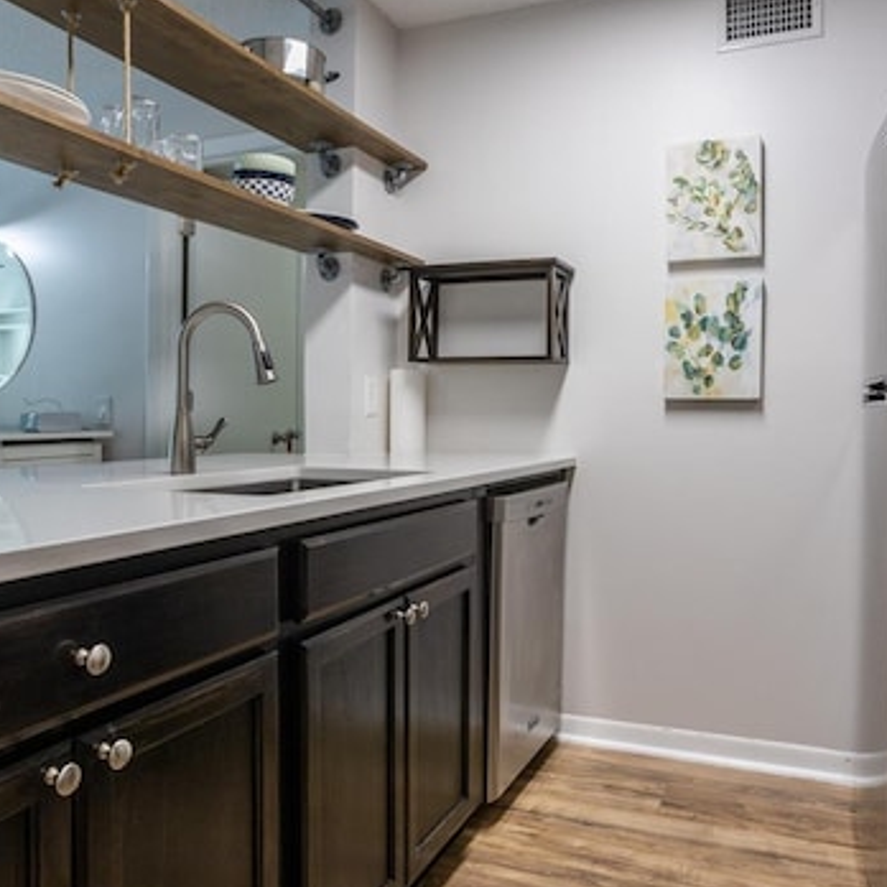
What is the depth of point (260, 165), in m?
2.057
